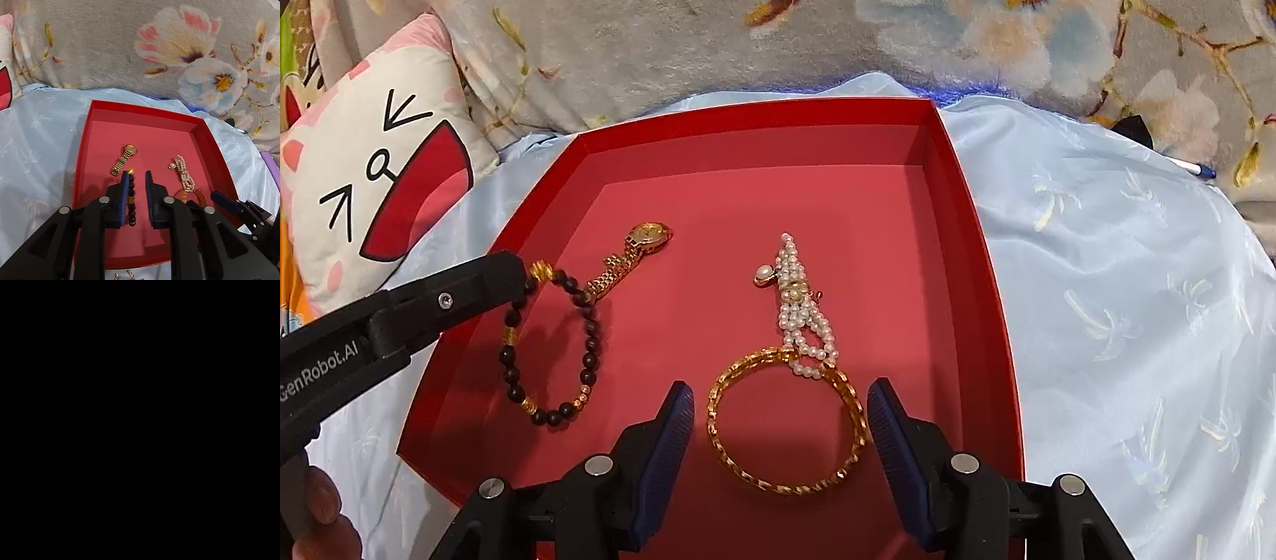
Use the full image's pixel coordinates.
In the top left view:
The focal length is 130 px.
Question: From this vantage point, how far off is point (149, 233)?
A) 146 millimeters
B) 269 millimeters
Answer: A

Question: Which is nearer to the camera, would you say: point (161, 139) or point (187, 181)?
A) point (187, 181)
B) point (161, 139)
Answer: A

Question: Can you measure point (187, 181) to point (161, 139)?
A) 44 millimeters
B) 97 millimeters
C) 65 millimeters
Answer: B

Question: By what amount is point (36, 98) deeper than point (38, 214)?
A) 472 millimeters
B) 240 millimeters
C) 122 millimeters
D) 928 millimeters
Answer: C

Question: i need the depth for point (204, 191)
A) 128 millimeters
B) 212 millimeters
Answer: B

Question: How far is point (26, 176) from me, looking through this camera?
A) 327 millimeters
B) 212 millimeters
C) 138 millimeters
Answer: C

